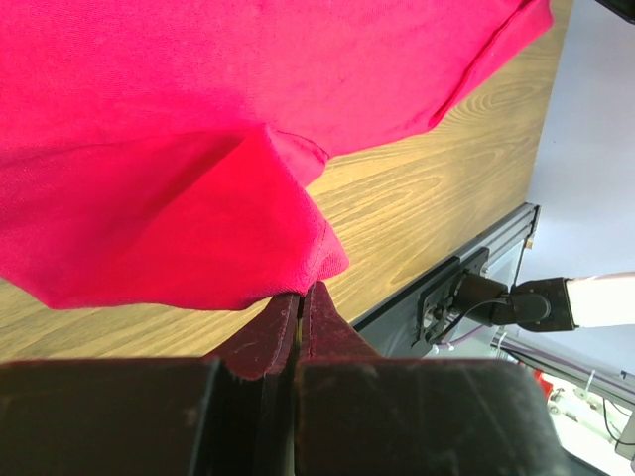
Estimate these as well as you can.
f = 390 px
Is it more than 190 cm from the camera to pixel (535, 351)?
no

Do you think pixel (551, 81) or pixel (125, 225) is closer to the camera? Use a full sentence.
In the depth comparison of pixel (551, 81) and pixel (125, 225), the closer one is pixel (125, 225).

Between pixel (27, 191) and pixel (535, 351), how far is it? Use a full sentence.
In the real scene, pixel (535, 351) and pixel (27, 191) are separated by 88.7 cm, point to point.

Report the depth value at pixel (27, 191). Use a full sentence.
The distance from the camera to pixel (27, 191) is 15.7 cm.

Between pixel (281, 186) and pixel (288, 287), which is at greater depth? Use a full sentence.
In terms of distance to the camera, between pixel (281, 186) and pixel (288, 287) the larger belongs to pixel (281, 186).

Report the depth value at pixel (363, 42). Use a full sentence.
The scene depth at pixel (363, 42) is 27.0 cm.

